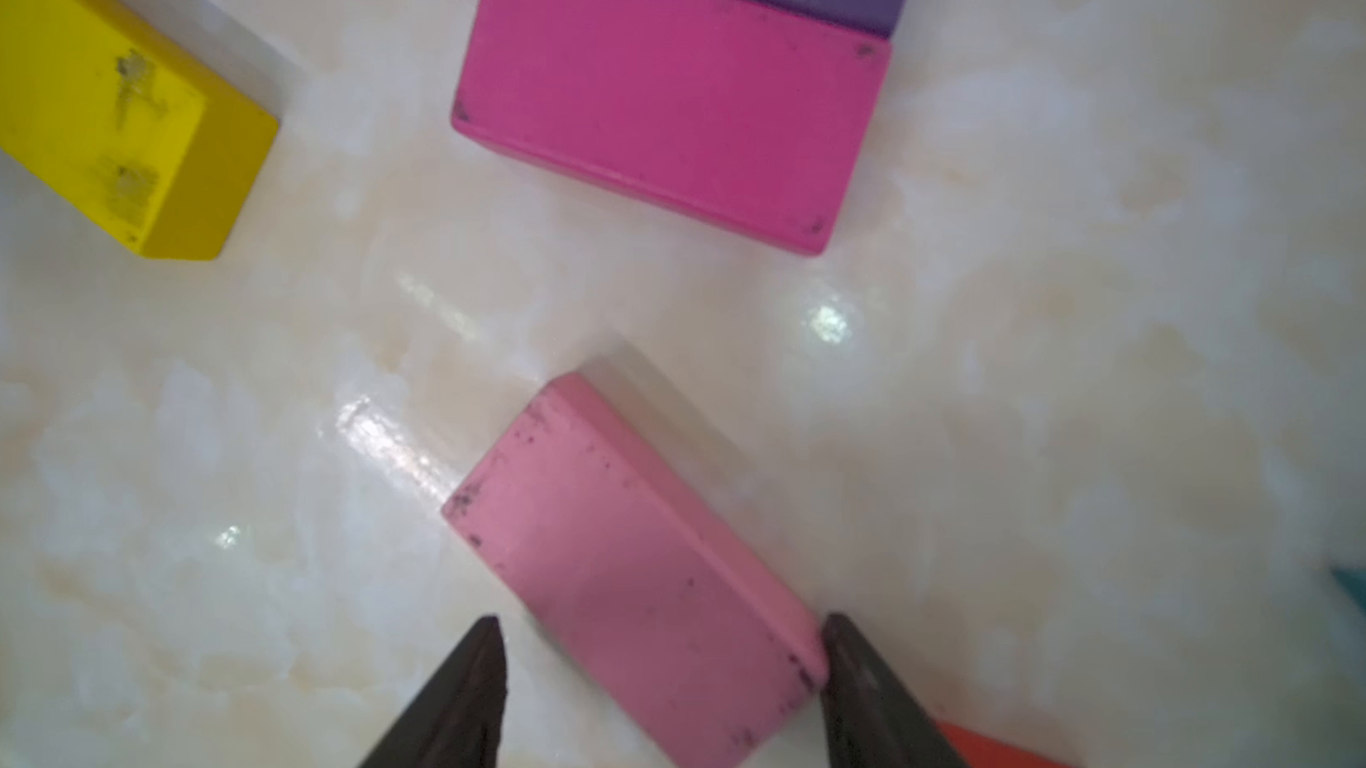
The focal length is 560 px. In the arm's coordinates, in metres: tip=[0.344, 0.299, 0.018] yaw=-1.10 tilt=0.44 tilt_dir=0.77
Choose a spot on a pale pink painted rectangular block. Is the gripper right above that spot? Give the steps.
Pale pink painted rectangular block: at (623, 576)
Going straight down, the gripper lands at: (663, 656)
Offset right in the image ≈ -0.004 m
Offset up in the image ≈ 0.018 m
Image right, in the arm's axes = (cos(yaw), sin(yaw)) = (cos(-1.10), sin(-1.10)) = (0.454, -0.891)
Image up, in the arm's axes = (-sin(yaw), cos(yaw)) = (0.891, 0.454)
Move = offset right × image right + offset up × image up = -0.004 × (0.454, -0.891) + 0.018 × (0.891, 0.454) = (0.014, 0.012) m
New position = tip + move = (0.344, 0.299) + (0.014, 0.012) = (0.358, 0.311) m
Length of the move = √(0.014² + 0.012²) = 0.018 m
Lined up (within 0.02 m)? 0.018 < 0.02, so yes
